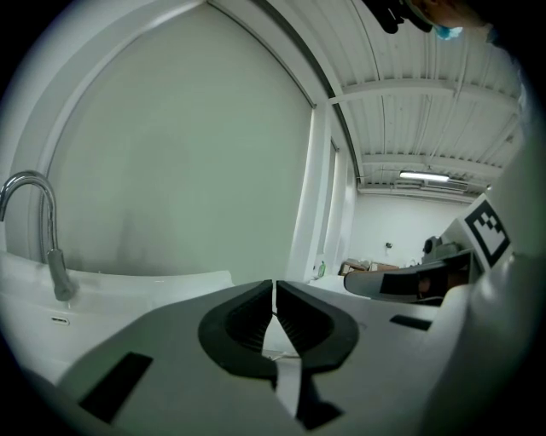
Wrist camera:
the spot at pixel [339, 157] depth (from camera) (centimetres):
205.7
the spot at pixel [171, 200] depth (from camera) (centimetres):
45.4
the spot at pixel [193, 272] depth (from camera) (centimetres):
54.9
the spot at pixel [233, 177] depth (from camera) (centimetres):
66.8
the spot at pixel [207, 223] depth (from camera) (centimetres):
59.3
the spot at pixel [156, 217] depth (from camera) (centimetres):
41.3
